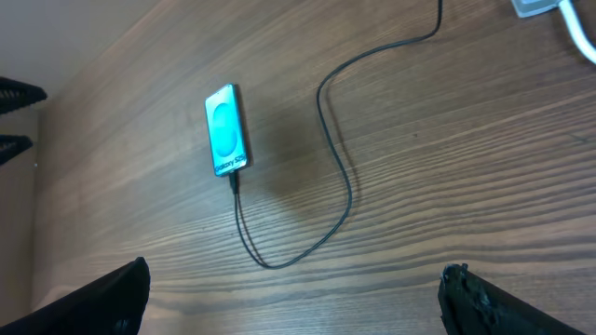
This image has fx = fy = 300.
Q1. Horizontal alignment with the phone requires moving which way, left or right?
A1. Left.

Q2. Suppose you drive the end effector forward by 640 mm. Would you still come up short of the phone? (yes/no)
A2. No.

